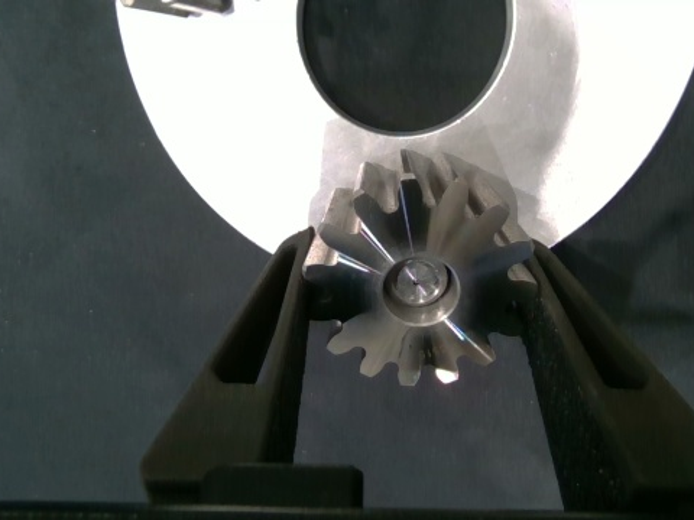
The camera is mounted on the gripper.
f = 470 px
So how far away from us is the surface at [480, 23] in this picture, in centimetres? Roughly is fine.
11

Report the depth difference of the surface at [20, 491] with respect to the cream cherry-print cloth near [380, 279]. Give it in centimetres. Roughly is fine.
not in the image

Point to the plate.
[201, 130]

